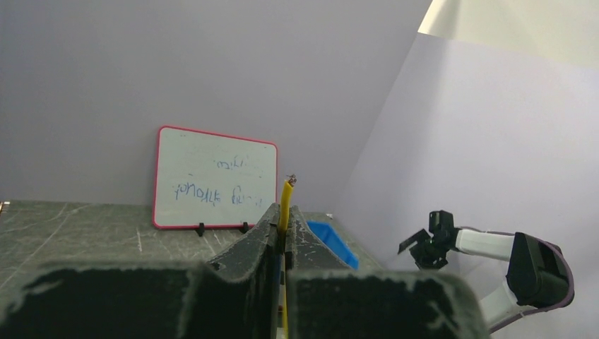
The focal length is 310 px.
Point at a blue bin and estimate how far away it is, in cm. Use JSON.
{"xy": [327, 231], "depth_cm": 107.1}
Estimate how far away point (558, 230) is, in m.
0.82
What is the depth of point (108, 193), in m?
0.90
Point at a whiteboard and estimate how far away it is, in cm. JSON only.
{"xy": [215, 191], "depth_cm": 97.6}
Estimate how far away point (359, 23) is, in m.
1.07
